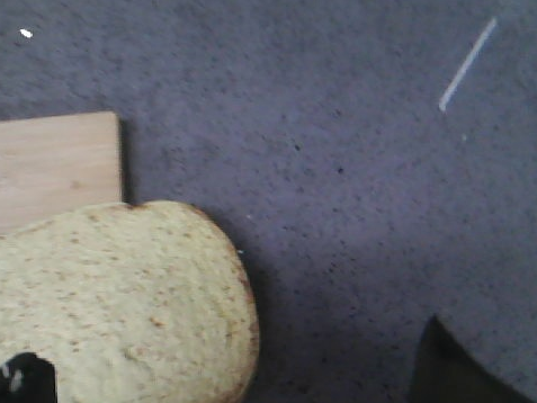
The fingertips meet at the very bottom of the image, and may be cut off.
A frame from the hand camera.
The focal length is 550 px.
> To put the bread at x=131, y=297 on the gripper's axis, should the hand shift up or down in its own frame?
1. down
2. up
1
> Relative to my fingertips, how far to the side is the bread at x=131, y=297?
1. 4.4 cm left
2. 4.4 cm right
1
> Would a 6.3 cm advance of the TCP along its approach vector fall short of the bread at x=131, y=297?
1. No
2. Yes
2
